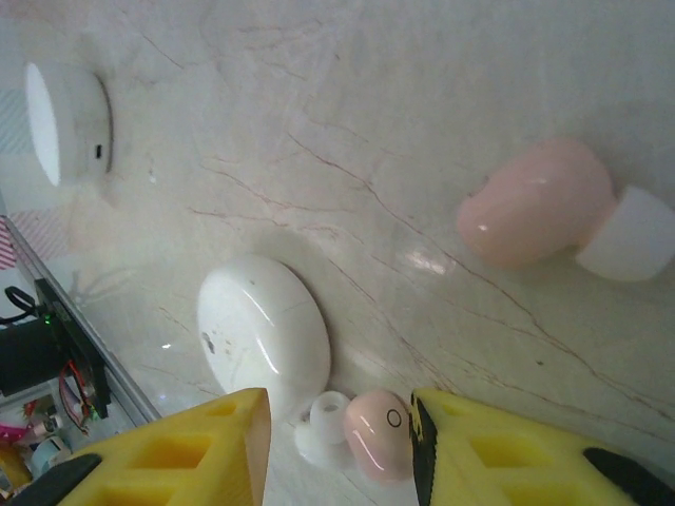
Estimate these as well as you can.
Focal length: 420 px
Q1. What's the depth of the pink earbud at (378, 434) in this frame, in mm?
A1. ~94 mm

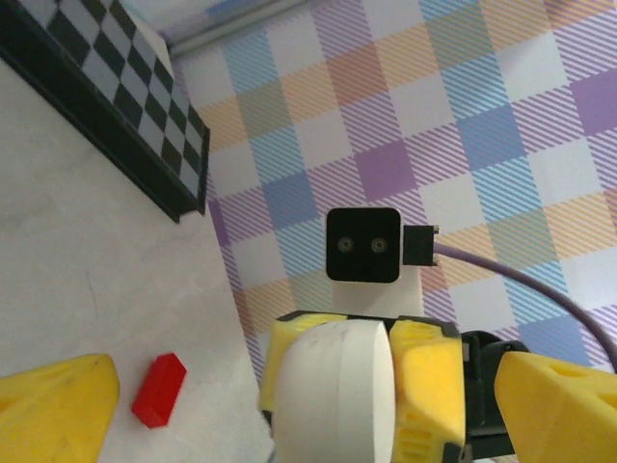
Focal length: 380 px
Q2. What's the depth of the case at (337, 386) in this frame, in mm?
A2. ~84 mm

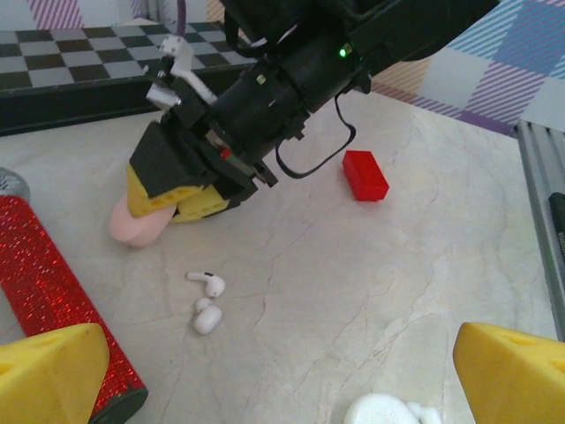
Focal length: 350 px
Q3. What's the depth of the spot at (123, 108) in this frame, in mm?
A3. ~423 mm

